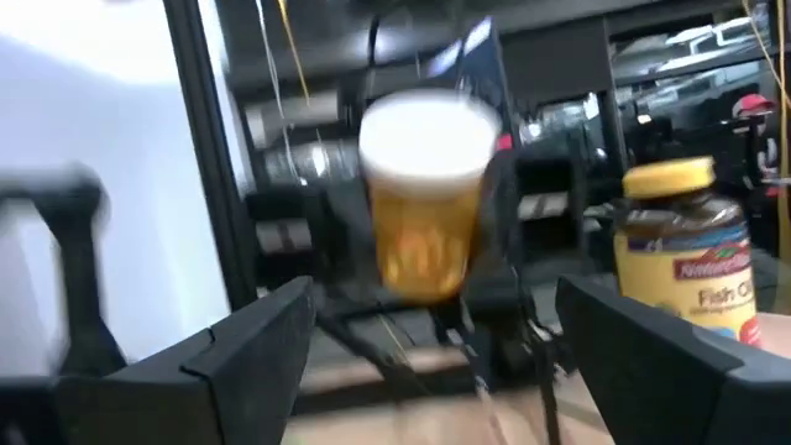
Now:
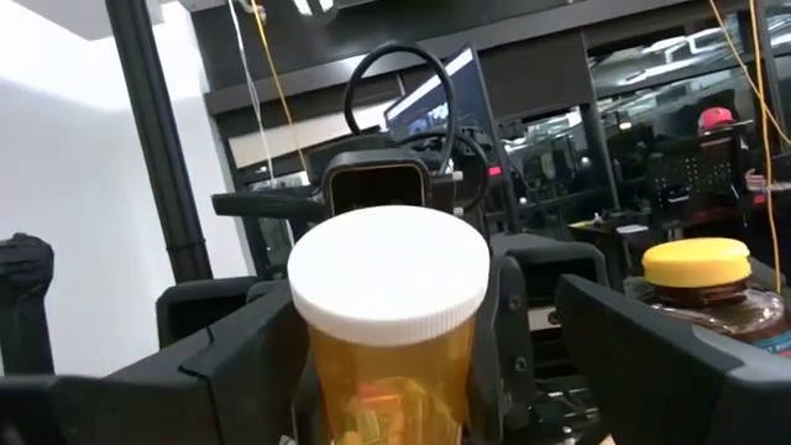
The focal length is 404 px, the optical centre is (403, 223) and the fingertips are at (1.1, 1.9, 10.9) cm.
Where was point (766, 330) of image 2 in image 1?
[717, 226]
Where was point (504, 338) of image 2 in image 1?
[504, 216]
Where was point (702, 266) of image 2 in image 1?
[670, 176]
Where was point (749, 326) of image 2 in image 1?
[704, 223]
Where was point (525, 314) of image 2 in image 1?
[521, 197]
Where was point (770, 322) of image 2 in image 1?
[722, 220]
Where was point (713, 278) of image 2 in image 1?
[678, 186]
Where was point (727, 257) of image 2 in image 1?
[691, 170]
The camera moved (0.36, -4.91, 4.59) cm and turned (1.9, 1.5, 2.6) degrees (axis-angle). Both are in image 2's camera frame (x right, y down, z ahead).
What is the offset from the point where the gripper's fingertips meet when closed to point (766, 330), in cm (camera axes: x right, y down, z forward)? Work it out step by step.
In image 1: (717, 226)
Lens distortion: small
Without the rotation = (717, 226) rotated by (-1.9, -1.5, -2.6) degrees = (701, 225)
Parallax in y = 225 - 330 = -105 px
Pixels from centre = 225 - 223 = 2 px
Depth = (focal length · move down - pixels from centre · move ahead) / parallax = (404 · (-4.91) - 2 · 4.59) / (-105) = (-1983.64 - 9.18) / (-105) = -1992.82 / (-105) = 19.0 cm
Right of the camera ≈ 17.3 cm
Down from the camera ≈ 5.1 cm
Offset = (right, down, depth) - fingertips = (17.3, 5.1, 19.0) - (1.1, 1.9, 10.9) = (16.2, 3.2, 8.1) cm
Between the fingers? no
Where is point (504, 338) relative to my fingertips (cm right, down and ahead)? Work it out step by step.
In image 1: (504, 216)
Lens distortion: small
Without the rotation = (504, 216) rotated by (-1.9, -1.5, -2.6) degrees = (493, 225)
Parallax in y = 225 - 338 = -113 px
Pixels from centre = 225 - 223 = 2 px
Depth = (focal length · move down - pixels from centre · move ahead) / parallax = (404 · (-4.91) - 2 · 4.59) / (-113) = (-1983.64 - 9.18) / (-113) = -1992.82 / (-113) = 17.6 cm
Right of the camera = (x - centre x) · depth / focal length = (504 - 403) · 17.6 / 404 = 4.4 cm
Down from the camera = (y - centre y) · depth / focal length = (338 - 223) · 17.6 / 404 = 5.0 cm
Offset = (right, down, depth) - fingertips = (4.4, 5.0, 17.6) - (1.1, 1.9, 10.9) = (3.3, 3.1, 6.7) cm
Between the fingers? no
